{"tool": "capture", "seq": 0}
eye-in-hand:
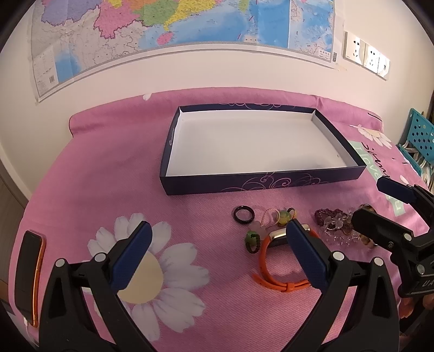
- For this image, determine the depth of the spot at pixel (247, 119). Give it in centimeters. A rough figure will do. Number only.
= 31
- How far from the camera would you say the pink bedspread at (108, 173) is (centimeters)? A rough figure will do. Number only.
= 22
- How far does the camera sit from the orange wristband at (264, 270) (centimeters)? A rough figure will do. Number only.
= 12
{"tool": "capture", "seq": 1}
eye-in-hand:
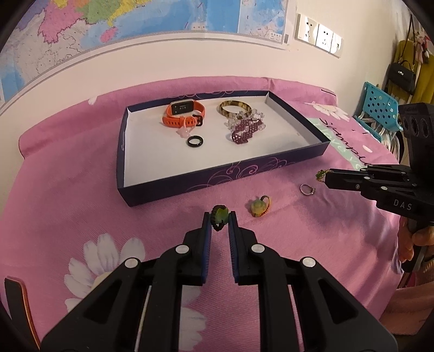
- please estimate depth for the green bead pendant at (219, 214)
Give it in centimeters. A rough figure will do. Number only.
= 13
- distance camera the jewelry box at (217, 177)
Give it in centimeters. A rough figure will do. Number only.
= 17
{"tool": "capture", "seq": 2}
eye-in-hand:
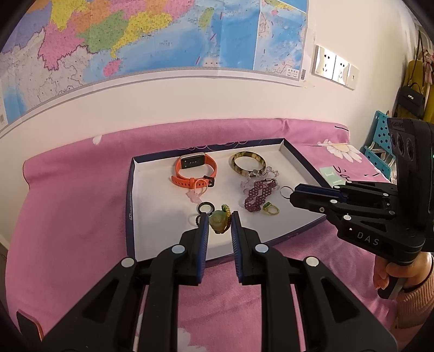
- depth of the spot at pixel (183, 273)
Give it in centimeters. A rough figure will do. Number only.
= 7
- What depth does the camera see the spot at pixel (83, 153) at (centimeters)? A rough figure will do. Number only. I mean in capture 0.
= 26
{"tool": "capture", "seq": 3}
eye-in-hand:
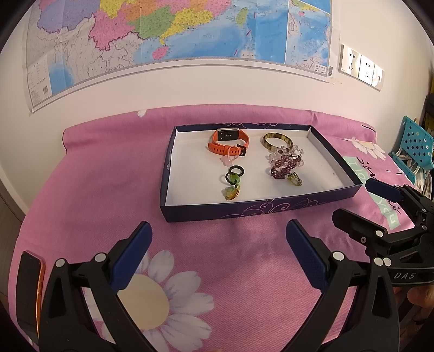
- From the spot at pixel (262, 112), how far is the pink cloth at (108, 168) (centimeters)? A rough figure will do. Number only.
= 35
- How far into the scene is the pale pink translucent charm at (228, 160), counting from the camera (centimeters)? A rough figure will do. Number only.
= 26
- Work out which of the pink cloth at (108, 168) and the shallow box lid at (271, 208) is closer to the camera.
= shallow box lid
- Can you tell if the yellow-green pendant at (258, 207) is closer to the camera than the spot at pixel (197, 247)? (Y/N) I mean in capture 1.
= N
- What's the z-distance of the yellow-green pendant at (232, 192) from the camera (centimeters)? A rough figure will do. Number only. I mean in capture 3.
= 21
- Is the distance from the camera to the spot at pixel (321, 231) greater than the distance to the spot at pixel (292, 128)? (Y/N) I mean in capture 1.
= N
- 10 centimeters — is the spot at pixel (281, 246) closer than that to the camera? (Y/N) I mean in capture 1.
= N
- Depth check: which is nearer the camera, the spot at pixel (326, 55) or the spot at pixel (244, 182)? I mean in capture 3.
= spot at pixel (244, 182)
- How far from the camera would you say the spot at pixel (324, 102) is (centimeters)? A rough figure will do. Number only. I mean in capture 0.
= 35
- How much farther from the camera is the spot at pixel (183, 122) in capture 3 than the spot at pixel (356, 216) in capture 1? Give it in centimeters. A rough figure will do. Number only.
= 19
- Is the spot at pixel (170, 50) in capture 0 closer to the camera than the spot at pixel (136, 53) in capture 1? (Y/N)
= N
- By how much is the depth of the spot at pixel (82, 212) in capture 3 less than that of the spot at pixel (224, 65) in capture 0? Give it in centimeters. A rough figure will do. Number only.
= 14
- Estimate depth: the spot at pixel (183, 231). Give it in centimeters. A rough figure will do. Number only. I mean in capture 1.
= 15
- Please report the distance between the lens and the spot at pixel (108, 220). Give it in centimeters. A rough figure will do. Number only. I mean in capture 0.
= 16
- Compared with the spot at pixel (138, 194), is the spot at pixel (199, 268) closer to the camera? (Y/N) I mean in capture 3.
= Y
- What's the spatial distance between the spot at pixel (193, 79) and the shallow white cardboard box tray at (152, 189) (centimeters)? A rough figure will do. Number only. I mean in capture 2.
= 21
